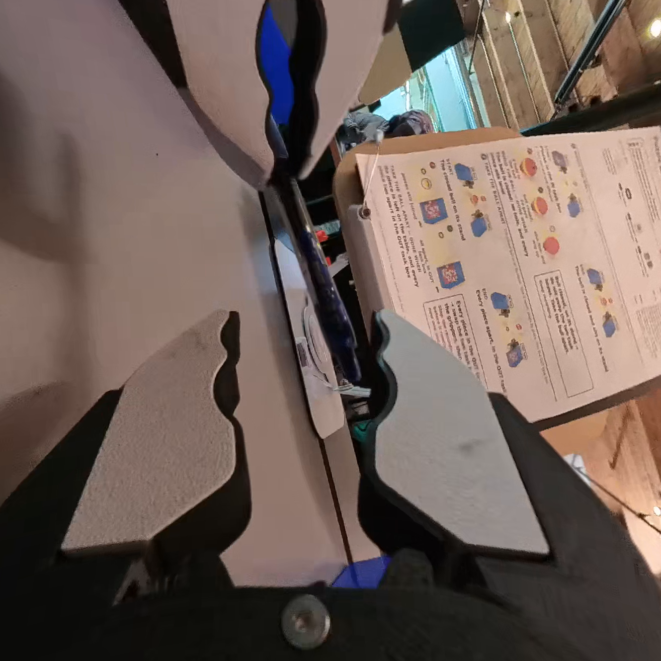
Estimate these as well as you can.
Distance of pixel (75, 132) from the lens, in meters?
0.174 metres
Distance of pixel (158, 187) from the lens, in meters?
0.233 metres
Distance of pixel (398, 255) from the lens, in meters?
0.375 metres
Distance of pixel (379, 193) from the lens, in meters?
0.375 metres
